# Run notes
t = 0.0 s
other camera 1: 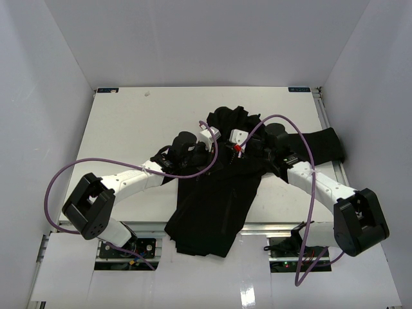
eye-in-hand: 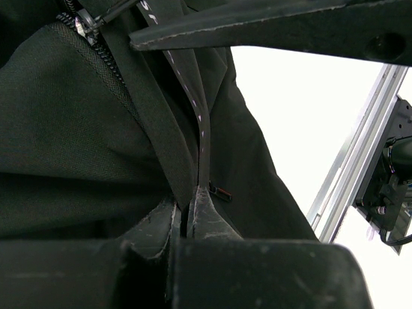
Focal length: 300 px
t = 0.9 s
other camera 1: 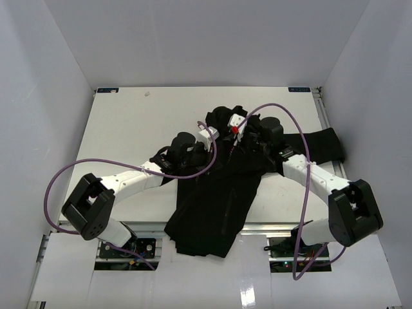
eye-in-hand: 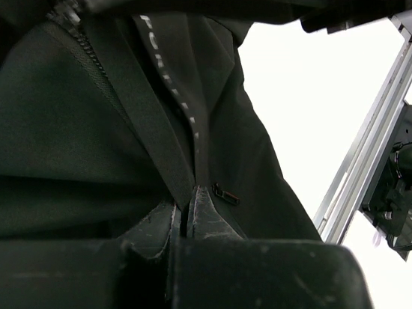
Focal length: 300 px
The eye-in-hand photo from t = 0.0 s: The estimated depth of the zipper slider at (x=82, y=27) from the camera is 10.7 cm.
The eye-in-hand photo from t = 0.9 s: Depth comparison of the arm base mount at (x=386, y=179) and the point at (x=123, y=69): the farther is the arm base mount at (x=386, y=179).
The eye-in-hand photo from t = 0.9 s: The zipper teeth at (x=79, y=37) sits 10.5 cm from the camera.
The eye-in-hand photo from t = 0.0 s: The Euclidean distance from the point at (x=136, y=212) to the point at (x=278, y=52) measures 29.3 cm.
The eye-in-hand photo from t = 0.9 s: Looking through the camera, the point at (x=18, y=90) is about 11.1 cm away.
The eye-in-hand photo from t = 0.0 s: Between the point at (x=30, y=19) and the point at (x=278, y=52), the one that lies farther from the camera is the point at (x=278, y=52).
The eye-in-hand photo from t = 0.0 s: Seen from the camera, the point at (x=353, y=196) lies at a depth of 38.0 cm.
